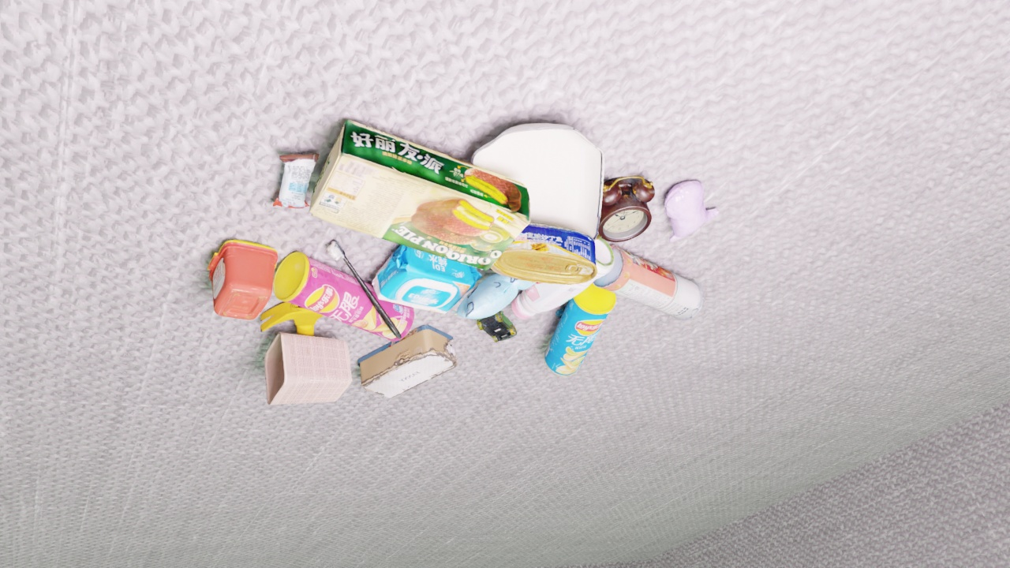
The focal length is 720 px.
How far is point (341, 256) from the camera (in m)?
1.017
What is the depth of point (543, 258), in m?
0.955
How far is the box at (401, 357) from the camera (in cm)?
127.1
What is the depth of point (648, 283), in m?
1.128
